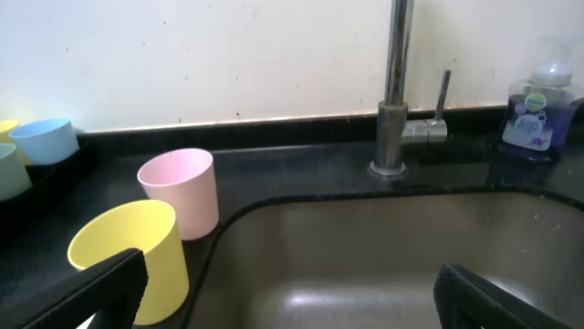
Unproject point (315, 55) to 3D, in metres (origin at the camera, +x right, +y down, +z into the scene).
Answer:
(0.037, -0.166, 0.444)

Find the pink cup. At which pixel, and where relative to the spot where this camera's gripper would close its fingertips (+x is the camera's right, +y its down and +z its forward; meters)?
[181,190], offset (-0.108, -0.012, 0.197)

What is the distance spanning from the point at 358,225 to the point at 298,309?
0.516 ft

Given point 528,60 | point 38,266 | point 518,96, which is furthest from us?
point 528,60

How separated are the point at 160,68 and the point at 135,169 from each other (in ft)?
0.542

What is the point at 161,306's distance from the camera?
0.786 ft

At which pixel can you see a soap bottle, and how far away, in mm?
[538,109], 403 mm

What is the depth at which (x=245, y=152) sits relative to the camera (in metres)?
0.502

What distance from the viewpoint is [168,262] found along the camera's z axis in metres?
0.230

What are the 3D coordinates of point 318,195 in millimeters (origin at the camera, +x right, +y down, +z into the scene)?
(37, 36, 389)

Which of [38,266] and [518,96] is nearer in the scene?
[38,266]

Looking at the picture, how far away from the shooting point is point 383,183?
0.399m

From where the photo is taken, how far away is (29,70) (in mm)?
458

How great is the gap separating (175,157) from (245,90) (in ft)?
0.598

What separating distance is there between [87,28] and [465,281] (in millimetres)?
538

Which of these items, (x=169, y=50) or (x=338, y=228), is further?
(x=169, y=50)

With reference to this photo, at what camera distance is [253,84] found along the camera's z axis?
0.466 m

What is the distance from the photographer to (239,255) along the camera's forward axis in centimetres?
38.3

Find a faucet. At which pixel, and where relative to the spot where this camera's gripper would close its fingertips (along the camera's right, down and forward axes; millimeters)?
(395, 91), offset (130, -128, 273)

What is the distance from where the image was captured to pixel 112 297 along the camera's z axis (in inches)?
3.14
